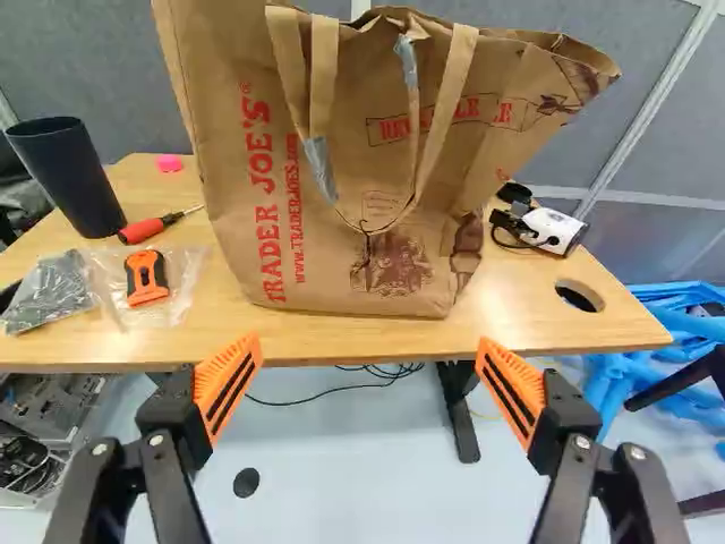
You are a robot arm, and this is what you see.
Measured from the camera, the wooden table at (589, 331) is 15 in away.
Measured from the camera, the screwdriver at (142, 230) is 17 in away.
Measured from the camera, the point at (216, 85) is 9 in away.
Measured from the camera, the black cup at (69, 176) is 15 in away.
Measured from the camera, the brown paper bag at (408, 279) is 14 in away.
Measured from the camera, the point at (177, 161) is 25 in away.
